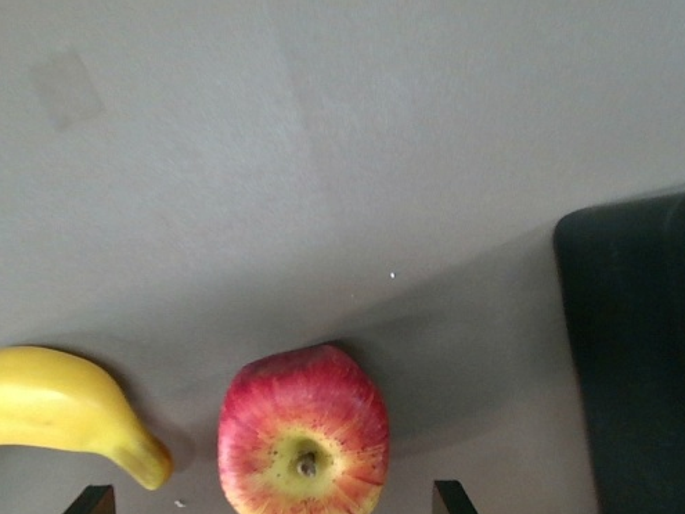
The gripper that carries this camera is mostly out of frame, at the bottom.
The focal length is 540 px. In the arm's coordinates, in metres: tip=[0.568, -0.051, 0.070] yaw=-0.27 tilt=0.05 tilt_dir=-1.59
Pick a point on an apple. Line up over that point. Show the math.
Apple: at (302, 427)
Spot straight below the gripper: (280, 462)
Offset right in the image ≈ 0.008 m
Offset up in the image ≈ 0.013 m
Image right, in the arm's axes = (cos(yaw), sin(yaw)) = (cos(-0.27), sin(-0.27)) = (0.964, -0.267)
Image up, in the arm's axes = (-sin(yaw), cos(yaw)) = (0.267, 0.964)
Move = offset right × image right + offset up × image up = 0.008 × (0.964, -0.267) + 0.013 × (0.267, 0.964) = (0.011, 0.010) m
Goal = tip + move = (0.568, -0.051) + (0.011, 0.010) = (0.579, -0.041) m
Distance to move = √(0.011² + 0.010²) = 0.015 m
Lined up before moving (within 0.02 m)? 0.015 < 0.02, so yes
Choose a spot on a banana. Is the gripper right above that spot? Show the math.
Banana: at (22, 395)
Spot straight below the gripper: (280, 462)
Offset right in the image ≈ -0.101 m
Offset up in the image ≈ 0.018 m
Image right, in the arm's axes = (cos(yaw), sin(yaw)) = (cos(-0.27), sin(-0.27)) = (0.964, -0.267)
Image up, in the arm's axes = (-sin(yaw), cos(yaw)) = (0.267, 0.964)
Move = offset right × image right + offset up × image up = -0.101 × (0.964, -0.267) + 0.018 × (0.267, 0.964) = (-0.093, 0.044) m
Goal = tip + move = (0.568, -0.051) + (-0.093, 0.044) = (0.475, -0.007) m
Distance to move = √((-0.093)² + 0.044²) = 0.103 m
Lined up (within 0.02 m)? 0.103 ≥ 0.02, so no
